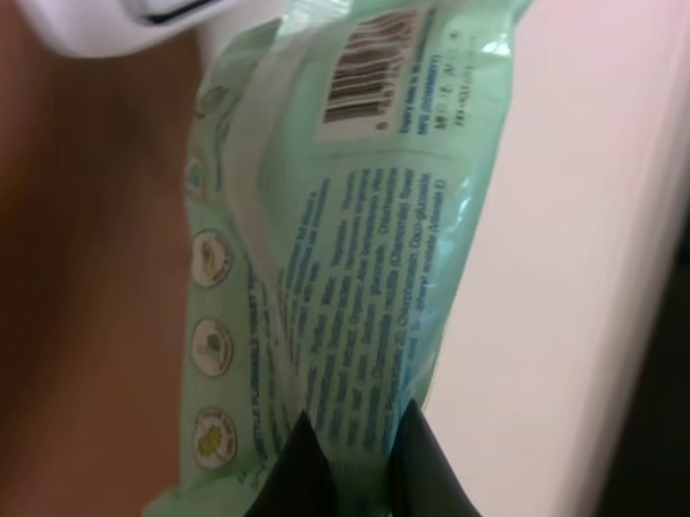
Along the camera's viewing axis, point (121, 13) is 29.9 centimetres out.
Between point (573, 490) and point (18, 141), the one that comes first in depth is point (18, 141).
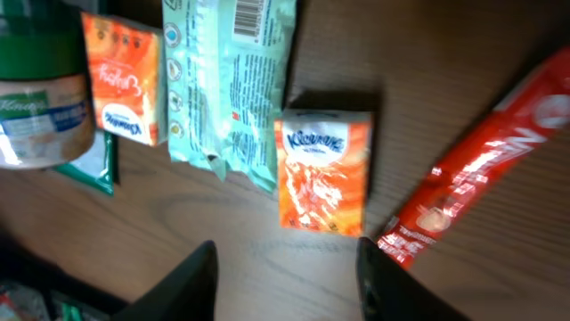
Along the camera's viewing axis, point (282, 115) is 16.5 centimetres out.
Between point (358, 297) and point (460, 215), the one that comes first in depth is point (460, 215).
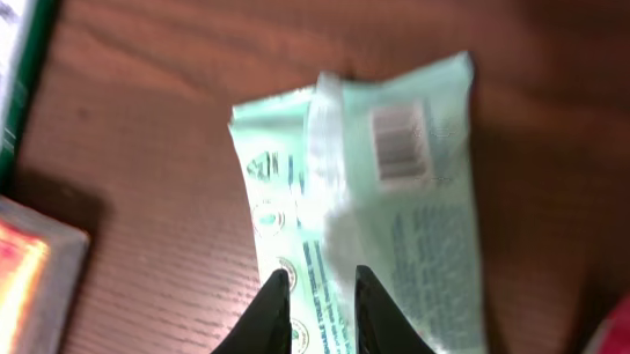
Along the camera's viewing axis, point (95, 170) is 16.4 centimetres out.
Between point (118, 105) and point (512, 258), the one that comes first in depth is point (512, 258).
